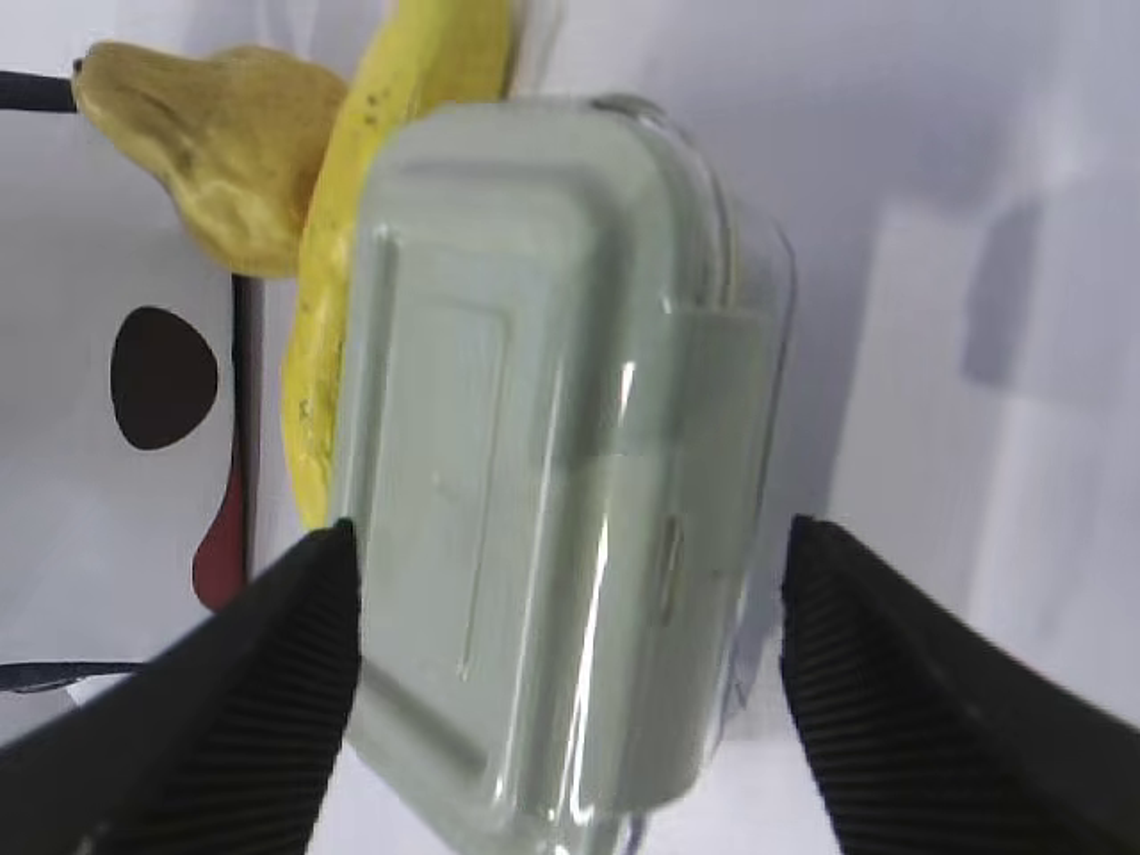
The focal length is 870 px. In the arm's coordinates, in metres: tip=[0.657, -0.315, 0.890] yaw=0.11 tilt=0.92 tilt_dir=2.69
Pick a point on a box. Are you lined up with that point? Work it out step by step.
Box: pixel (535, 410)
Going straight down, the gripper lands at: (716, 550)
Gap right in the picture ≈ -0.026 m
Gap up in the picture ≈ 0.024 m
Picture right, in the arm's axes = (cos(yaw), sin(yaw)) = (cos(0.11), sin(0.11)) = (0.994, 0.110)
Picture up, in the arm's axes = (-sin(yaw), cos(yaw)) = (-0.110, 0.994)
Move = gap right * picture right + gap up * picture up = -0.026 * (0.994, 0.110) + 0.024 * (-0.110, 0.994) = (-0.028, 0.021) m
New position = tip + move = (0.657, -0.315) + (-0.028, 0.021) = (0.629, -0.294) m
Distance to move = sqrt((-0.028)^2 + 0.021^2) = 0.035 m
Lined up (within 0.02 m)? 0.035 >= 0.02, so no
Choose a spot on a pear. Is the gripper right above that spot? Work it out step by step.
Pear: pixel (214, 143)
Going straight down, the gripper lands at: (716, 550)
Gap right in the picture ≈ -0.179 m
Gap up in the picture ≈ 0.105 m
Picture right, in the arm's axes = (cos(yaw), sin(yaw)) = (cos(0.11), sin(0.11)) = (0.994, 0.110)
Picture up, in the arm's axes = (-sin(yaw), cos(yaw)) = (-0.110, 0.994)
Move = gap right * picture right + gap up * picture up = -0.179 * (0.994, 0.110) + 0.105 * (-0.110, 0.994) = (-0.189, 0.085) m
New position = tip + move = (0.657, -0.315) + (-0.189, 0.085) = (0.468, -0.230) m
Distance to move = sqrt((-0.189)^2 + 0.085^2) = 0.207 m
Lined up (within 0.02 m)? 0.207 >= 0.02, so no
